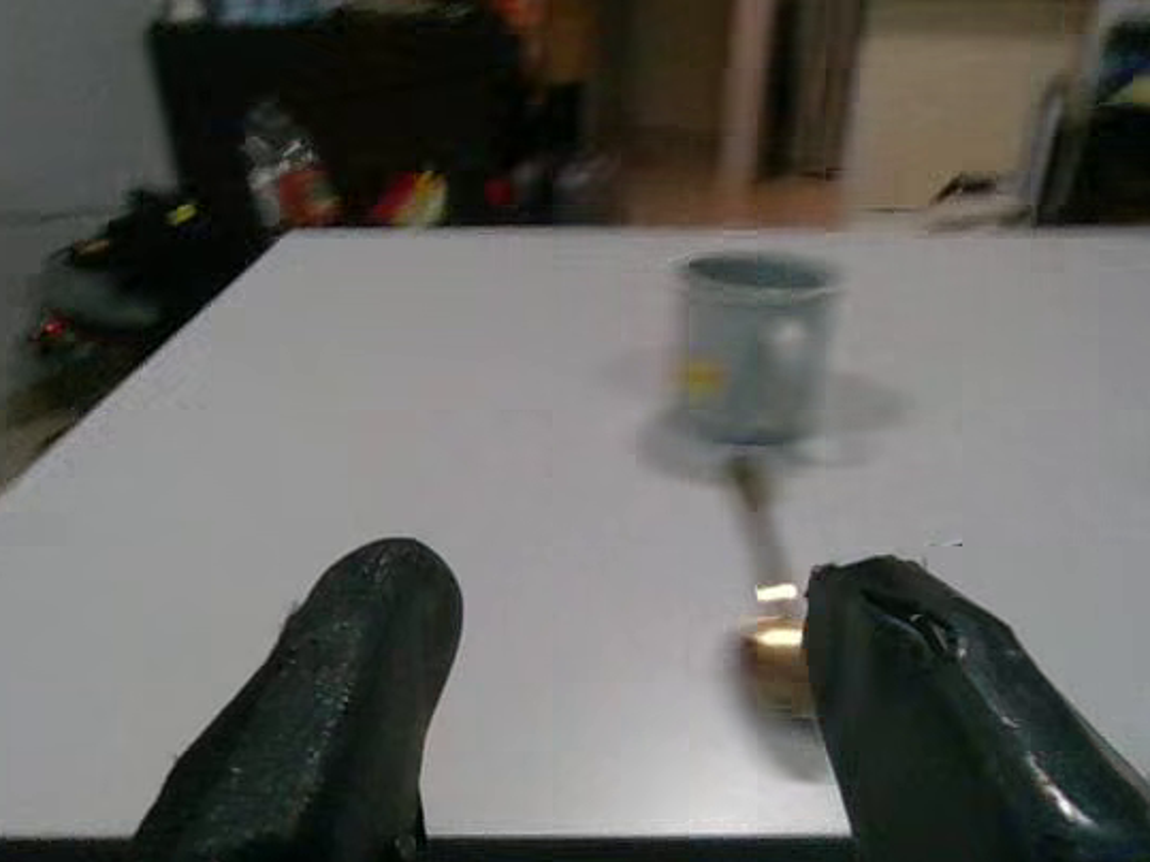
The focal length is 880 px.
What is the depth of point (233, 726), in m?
0.067
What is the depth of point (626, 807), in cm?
25.2
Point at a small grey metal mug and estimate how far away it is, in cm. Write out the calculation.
Pixel: (758, 308)
Edges: (683, 347), (828, 347)
Size in pixels = 828 - 683 = 145 px
True size: about 6.9 cm
Depth = focal length * true size / size in pixels = 880 * 6.9 / 145 = 41.9 cm
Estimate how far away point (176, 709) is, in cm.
28.6
